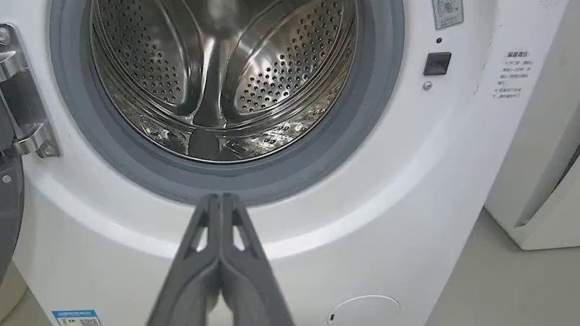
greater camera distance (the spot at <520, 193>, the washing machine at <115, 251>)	The spot at <520, 193>
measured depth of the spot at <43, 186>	364 millimeters
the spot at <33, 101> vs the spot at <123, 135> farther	The spot at <123, 135>
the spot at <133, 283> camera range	463 millimeters
